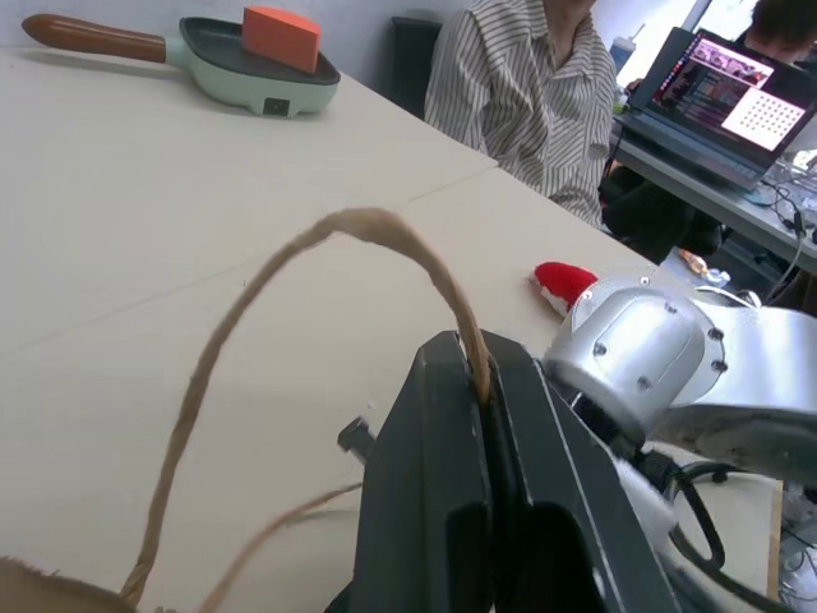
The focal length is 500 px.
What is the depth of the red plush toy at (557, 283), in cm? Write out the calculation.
True size ≈ 3.8 cm
Opposite edges: (545, 298), (573, 266)
Size in the image = sqrt((573 - 545)^2 + (298 - 266)^2) = 43 px
Depth = focal length * true size / size in the image = 500 * 3.8 / 43 = 44.2 cm
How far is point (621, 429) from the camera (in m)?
0.194
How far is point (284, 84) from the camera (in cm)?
56.7
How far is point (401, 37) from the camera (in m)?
0.947
